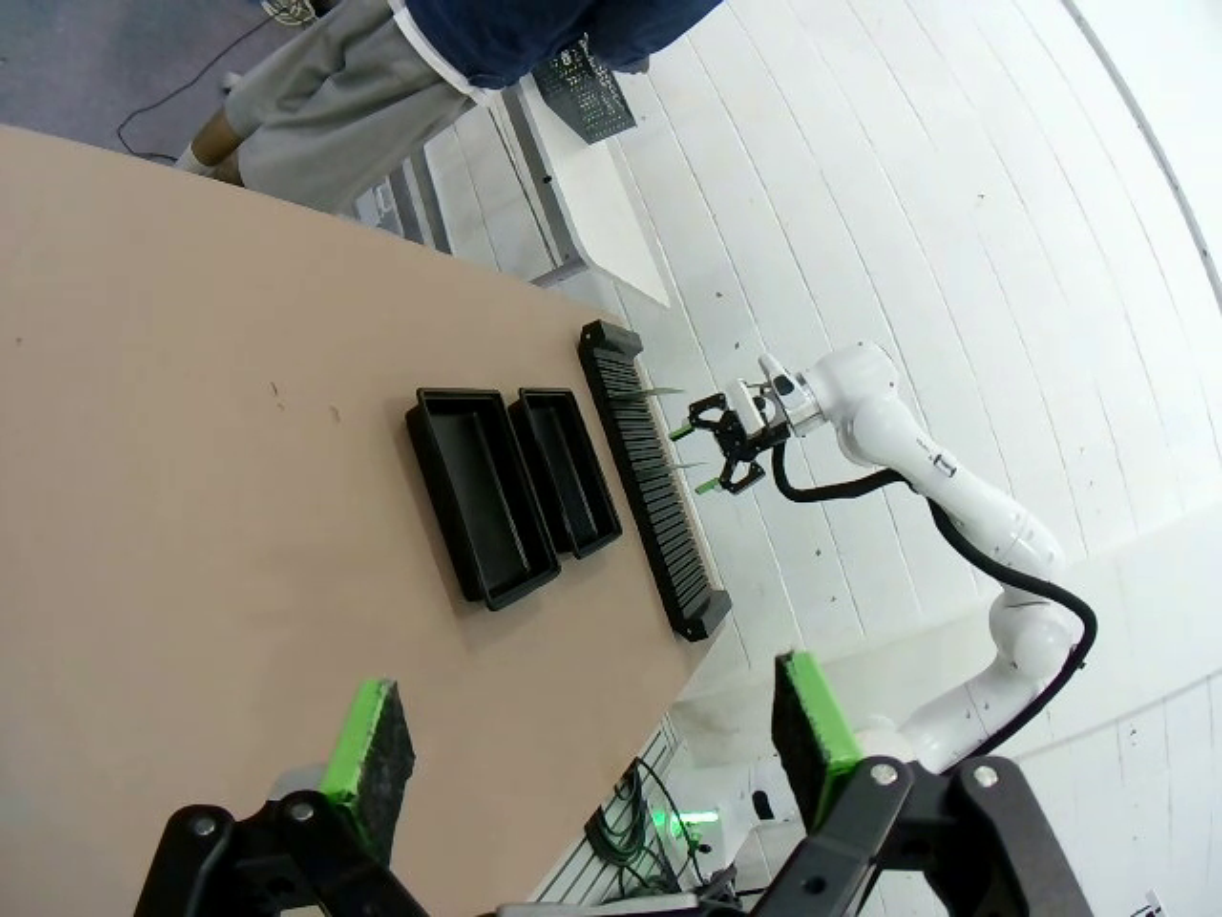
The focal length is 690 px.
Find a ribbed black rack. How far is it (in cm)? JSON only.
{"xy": [608, 348], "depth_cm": 102.0}
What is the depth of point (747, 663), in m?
2.162
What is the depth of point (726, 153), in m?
2.099
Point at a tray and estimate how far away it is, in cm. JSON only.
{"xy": [478, 482], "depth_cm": 62.8}
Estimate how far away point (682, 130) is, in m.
2.143
